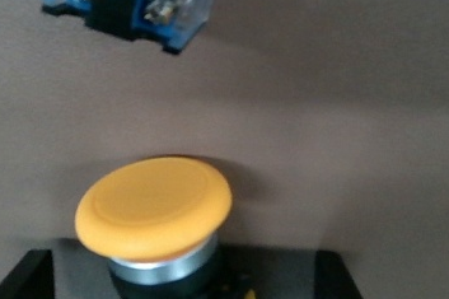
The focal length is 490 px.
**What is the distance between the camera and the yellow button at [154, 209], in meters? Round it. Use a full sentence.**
The z-distance from the camera to the yellow button at [154, 209] is 0.12 meters.

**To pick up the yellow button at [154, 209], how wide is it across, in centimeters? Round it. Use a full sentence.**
The physical width of the yellow button at [154, 209] comes out to 4 centimeters.

